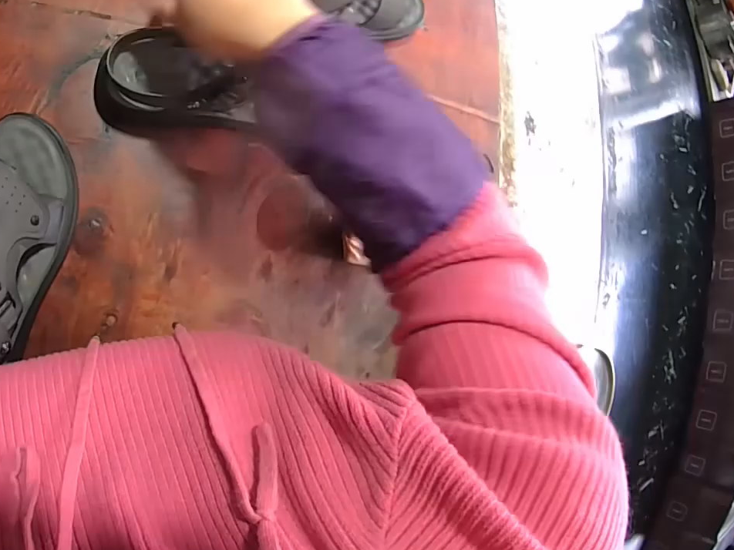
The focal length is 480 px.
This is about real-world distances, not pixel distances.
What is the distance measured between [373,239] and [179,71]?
0.229 meters

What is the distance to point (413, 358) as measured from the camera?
0.937 ft

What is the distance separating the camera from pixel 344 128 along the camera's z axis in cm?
26.1

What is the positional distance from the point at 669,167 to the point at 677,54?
354mm

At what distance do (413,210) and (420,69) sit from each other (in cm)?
28.6

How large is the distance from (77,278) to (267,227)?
7.14 inches

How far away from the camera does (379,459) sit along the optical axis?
0.205 m

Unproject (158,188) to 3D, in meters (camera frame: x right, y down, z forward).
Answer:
(-0.183, -0.074, 0.386)

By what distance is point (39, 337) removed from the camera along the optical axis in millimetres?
339

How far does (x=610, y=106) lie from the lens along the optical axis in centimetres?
74.8

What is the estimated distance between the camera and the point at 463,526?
0.177 metres

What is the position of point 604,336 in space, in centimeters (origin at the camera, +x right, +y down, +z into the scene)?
(40.7, 11.7, 72.9)

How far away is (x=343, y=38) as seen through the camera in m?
0.264

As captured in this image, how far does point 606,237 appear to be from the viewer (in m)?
0.733

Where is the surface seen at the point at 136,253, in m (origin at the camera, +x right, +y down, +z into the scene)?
(-0.200, -0.015, 0.379)

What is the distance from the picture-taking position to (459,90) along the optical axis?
526 millimetres
